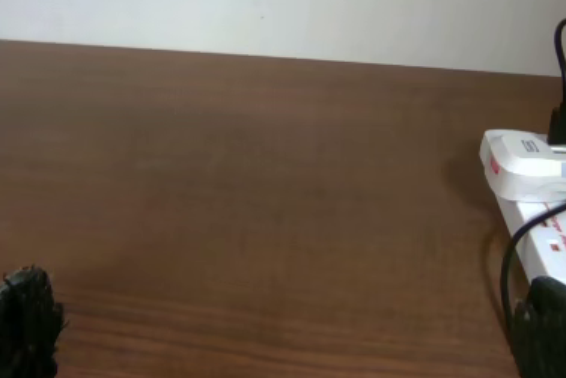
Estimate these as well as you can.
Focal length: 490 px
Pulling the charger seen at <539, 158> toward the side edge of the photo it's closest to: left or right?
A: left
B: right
B: right
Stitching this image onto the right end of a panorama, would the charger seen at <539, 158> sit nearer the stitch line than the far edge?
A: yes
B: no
B: no
